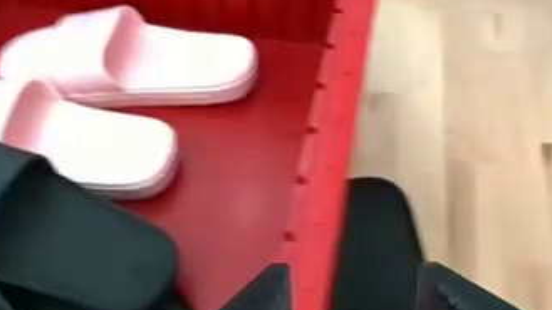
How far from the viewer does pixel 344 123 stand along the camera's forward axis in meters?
0.28

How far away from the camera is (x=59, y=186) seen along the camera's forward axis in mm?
410

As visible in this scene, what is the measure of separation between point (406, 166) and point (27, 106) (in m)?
0.35

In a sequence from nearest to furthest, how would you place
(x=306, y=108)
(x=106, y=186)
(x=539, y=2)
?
(x=106, y=186)
(x=306, y=108)
(x=539, y=2)

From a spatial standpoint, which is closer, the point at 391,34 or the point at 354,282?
the point at 354,282

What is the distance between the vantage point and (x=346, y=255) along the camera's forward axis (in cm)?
42.3

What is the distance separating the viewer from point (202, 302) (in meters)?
0.43

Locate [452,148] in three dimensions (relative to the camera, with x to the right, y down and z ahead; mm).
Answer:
(172, -6, 522)

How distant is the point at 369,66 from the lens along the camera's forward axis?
0.59 m

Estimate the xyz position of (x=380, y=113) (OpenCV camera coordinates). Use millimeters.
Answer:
(106, -42, 550)

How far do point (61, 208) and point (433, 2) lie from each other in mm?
473

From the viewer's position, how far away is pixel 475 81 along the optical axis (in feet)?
1.88

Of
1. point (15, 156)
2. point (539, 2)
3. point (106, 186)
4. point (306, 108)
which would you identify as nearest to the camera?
point (15, 156)

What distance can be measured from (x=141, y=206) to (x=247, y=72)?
0.535 feet

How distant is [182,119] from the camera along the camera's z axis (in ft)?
1.76

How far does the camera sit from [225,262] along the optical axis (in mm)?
452

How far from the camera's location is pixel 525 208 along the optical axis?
0.48 m

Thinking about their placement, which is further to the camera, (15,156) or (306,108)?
(306,108)

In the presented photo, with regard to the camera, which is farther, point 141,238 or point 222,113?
point 222,113

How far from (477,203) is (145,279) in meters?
0.30

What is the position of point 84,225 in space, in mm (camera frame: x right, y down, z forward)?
(-139, 52, 399)

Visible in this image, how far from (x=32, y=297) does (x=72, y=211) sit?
0.218 ft

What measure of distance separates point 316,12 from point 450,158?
196mm
